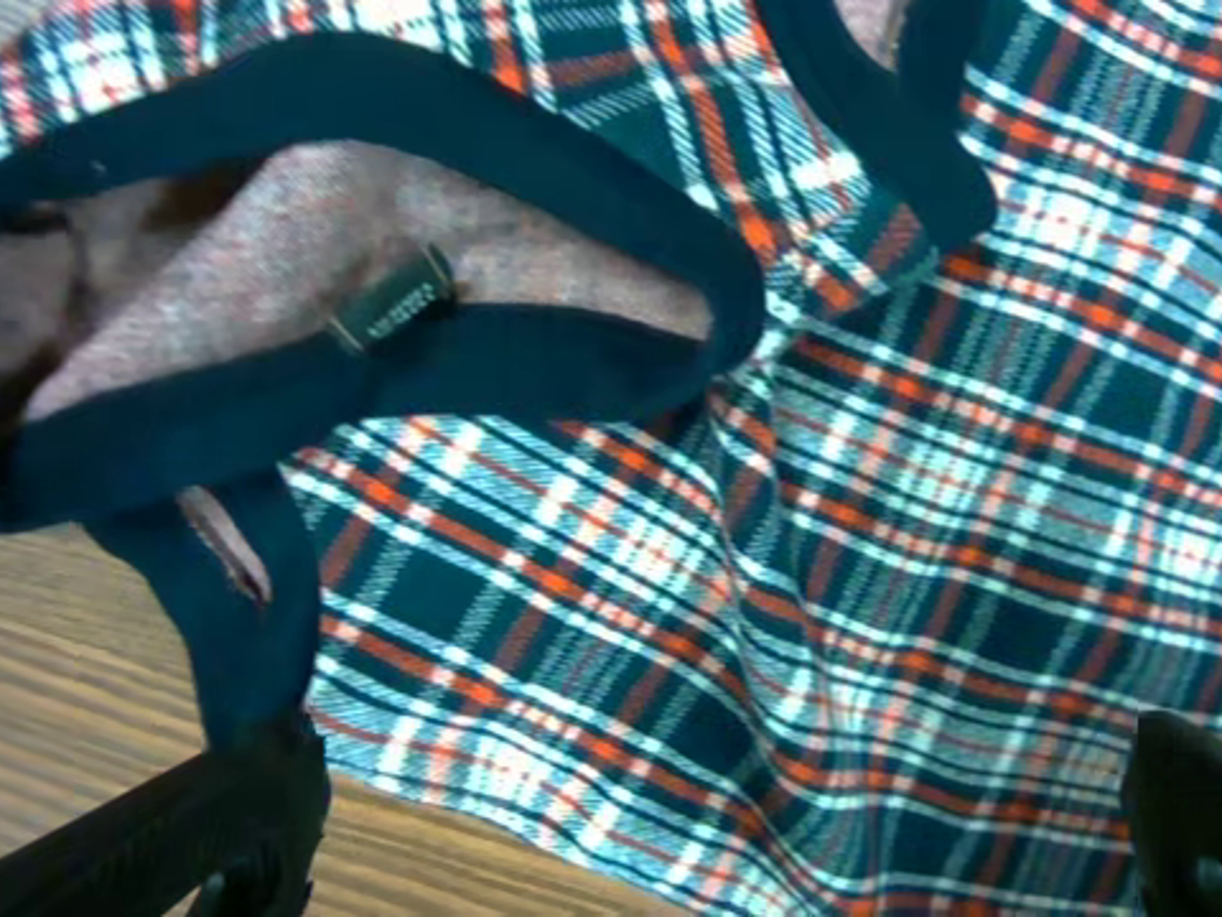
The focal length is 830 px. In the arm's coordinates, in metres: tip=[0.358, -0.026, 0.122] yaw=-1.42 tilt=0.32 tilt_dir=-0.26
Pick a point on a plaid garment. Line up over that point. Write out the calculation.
Plaid garment: pixel (762, 640)
Going straight down, the gripper lands at: (665, 507)
Gap right in the image ≈ 0.024 m
Gap up in the image ≈ -0.030 m
Image right, in the arm's axes = (cos(yaw), sin(yaw)) = (cos(-1.42), sin(-1.42)) = (0.150, -0.989)
Image up, in the arm's axes = (-sin(yaw), cos(yaw)) = (0.989, 0.150)
Move = gap right × image right + gap up × image up = 0.024 × (0.150, -0.989) + (-0.030) × (0.989, 0.150) = (-0.026, -0.028) m
Target = tip + move = (0.358, -0.026) + (-0.026, -0.028) = (0.332, -0.054) m
Length of the move = √((-0.026)² + (-0.028)²) = 0.038 m
Already lined up (within 0.02 m)? 0.038 ≥ 0.02, so no
